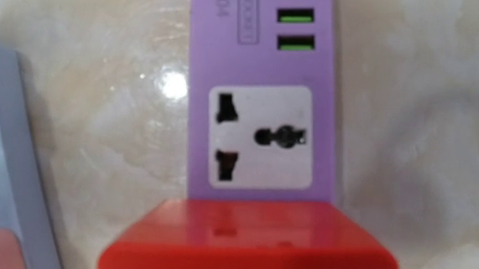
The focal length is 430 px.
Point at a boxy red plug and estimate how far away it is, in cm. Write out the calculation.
Pixel: (197, 257)
Edge pixels: (101, 258), (393, 258)
Span in pixels = 393 - 101 = 292 px
Real span ≈ 5.5 cm
Depth = focal length · real span / span in pixels = 430 · 5.5 / 292 = 8.1 cm
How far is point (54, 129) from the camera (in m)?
0.18
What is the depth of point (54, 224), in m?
0.17
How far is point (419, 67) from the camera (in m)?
0.17
